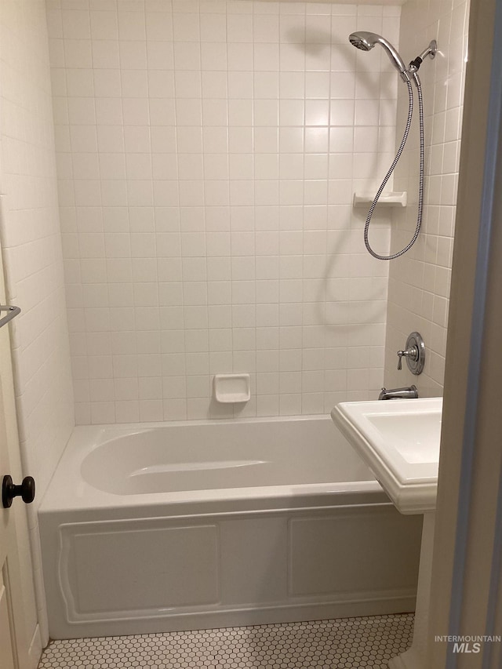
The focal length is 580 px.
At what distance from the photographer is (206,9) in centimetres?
244

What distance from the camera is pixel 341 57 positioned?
254 centimetres

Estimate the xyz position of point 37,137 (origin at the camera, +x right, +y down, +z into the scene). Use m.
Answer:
(-0.80, -0.73, 2.15)

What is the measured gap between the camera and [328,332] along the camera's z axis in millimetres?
2811

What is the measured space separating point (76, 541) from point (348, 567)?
0.98m

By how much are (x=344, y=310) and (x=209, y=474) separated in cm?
102

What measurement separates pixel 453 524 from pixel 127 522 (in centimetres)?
165

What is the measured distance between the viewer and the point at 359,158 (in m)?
2.64

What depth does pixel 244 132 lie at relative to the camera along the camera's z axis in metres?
2.55

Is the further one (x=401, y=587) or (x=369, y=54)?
(x=369, y=54)

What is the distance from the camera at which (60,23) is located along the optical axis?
238cm

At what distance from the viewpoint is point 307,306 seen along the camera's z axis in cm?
276

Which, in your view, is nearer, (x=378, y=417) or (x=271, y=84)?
(x=378, y=417)

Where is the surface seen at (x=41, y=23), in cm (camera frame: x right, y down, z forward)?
(-83, -123, 229)

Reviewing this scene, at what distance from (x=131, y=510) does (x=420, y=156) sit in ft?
5.66

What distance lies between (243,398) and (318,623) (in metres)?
1.03

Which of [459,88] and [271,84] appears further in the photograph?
[271,84]

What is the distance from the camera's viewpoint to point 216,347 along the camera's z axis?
9.01ft

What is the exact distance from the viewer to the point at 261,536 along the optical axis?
81.3 inches

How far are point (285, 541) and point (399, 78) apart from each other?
6.62 feet

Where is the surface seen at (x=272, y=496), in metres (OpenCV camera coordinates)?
(0.08, 0.57, 2.04)

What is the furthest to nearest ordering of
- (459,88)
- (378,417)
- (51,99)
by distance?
(51,99)
(459,88)
(378,417)

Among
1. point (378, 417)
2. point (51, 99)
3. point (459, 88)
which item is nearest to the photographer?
point (378, 417)
